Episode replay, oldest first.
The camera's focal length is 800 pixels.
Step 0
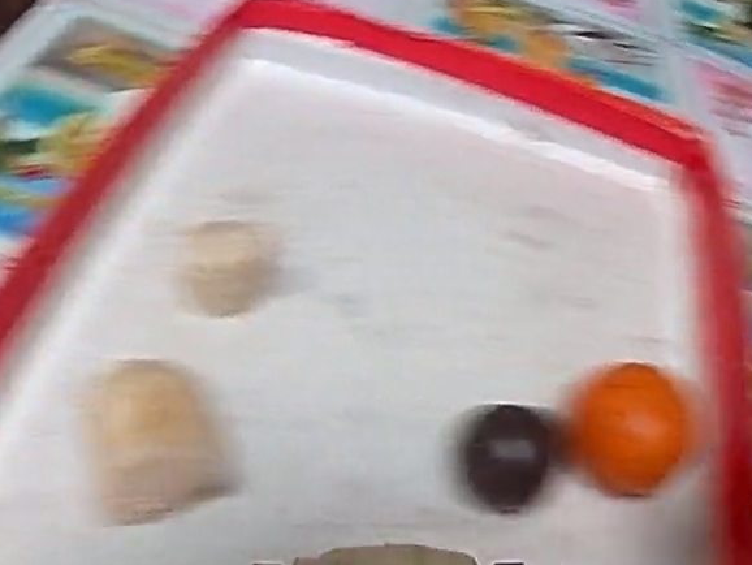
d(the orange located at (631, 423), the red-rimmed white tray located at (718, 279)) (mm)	86
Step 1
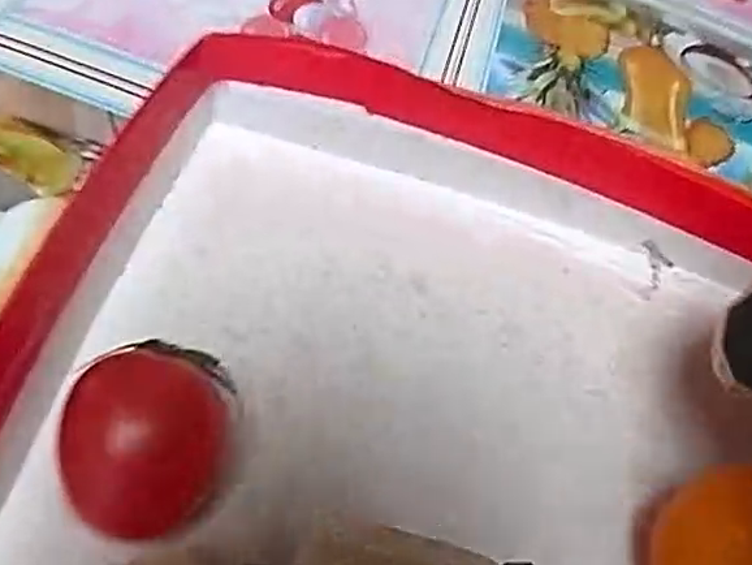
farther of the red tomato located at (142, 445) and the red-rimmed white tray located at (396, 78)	red-rimmed white tray
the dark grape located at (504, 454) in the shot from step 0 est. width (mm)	27
